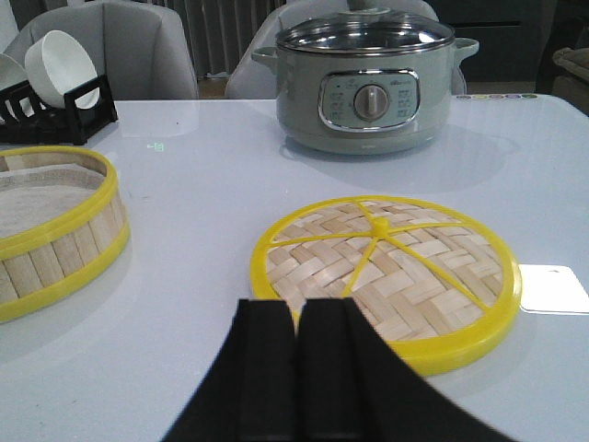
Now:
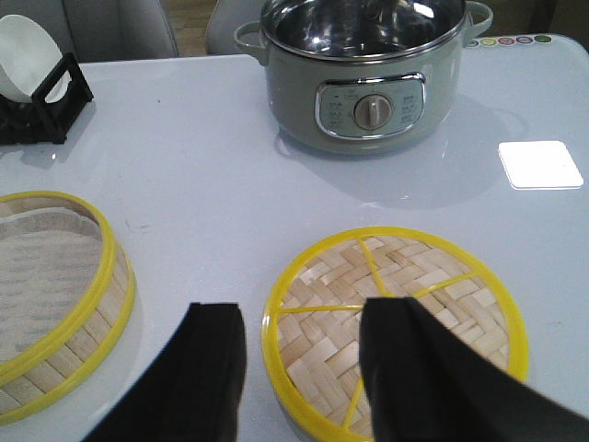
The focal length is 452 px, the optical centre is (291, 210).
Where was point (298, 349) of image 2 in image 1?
[286, 269]
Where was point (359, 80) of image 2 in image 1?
[359, 71]
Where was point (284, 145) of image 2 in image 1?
[289, 152]
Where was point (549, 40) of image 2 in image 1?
[535, 97]
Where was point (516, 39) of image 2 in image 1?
[505, 95]
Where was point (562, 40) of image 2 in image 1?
[548, 98]
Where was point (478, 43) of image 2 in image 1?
[470, 97]
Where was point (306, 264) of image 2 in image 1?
[301, 216]
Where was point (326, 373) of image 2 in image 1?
[312, 283]
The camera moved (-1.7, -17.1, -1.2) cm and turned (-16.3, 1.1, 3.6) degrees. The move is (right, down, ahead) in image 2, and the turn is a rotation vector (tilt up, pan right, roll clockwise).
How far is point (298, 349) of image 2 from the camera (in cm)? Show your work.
Match in image 1: (286, 269)
Lens distortion: small
Without the rotation = (286, 269) rotated by (16.3, -1.1, -3.6) degrees = (277, 140)
Parallax in y = 140 − 349 = -209 px
Pixels from centre = 140 − 210 = -70 px
Depth = (focal length × move down − pixels from centre × move ahead) ÷ parallax = (452 × (-17.1) − (-70) × (-1.2)) ÷ (-209) = (-7729.2 − 84) ÷ (-209) = -7813.2 ÷ (-209) = 37.4 cm
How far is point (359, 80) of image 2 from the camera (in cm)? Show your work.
Match in image 1: (359, 71)
Lens distortion: small
Without the rotation = (359, 71) rotated by (16.3, -1.1, -3.6) degrees = (345, -92)
Parallax in y = -92 − 80 = -172 px
Pixels from centre = -92 − 210 = -302 px
Depth = (focal length × move down − pixels from centre × move ahead) ÷ parallax = (452 × (-17.1) − (-302) × (-1.2)) ÷ (-172) = (-7729.2 − 362.4) ÷ (-172) = -8091.6 ÷ (-172) = 47.0 cm
